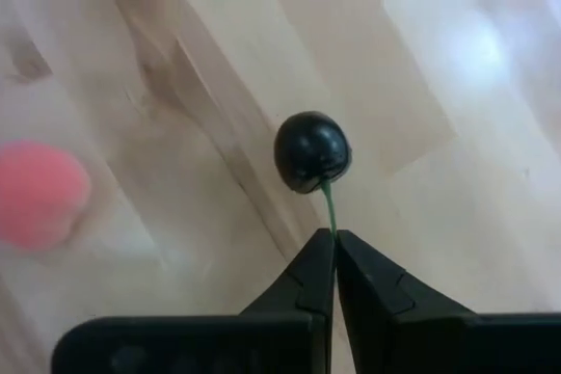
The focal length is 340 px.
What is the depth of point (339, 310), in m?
0.134
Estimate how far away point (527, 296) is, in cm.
15.8
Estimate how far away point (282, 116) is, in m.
0.137
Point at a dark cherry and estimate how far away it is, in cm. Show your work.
Location: (313, 150)
Opposite edges: (276, 166), (343, 133)
Span in pixels = √((343 − 276)² + (166 − 133)²) = 75 px
Physical span ≈ 2.7 cm
Distance from the camera = focal length × physical span / span in pixels = 340 × 2.7 / 75 = 12.2 cm
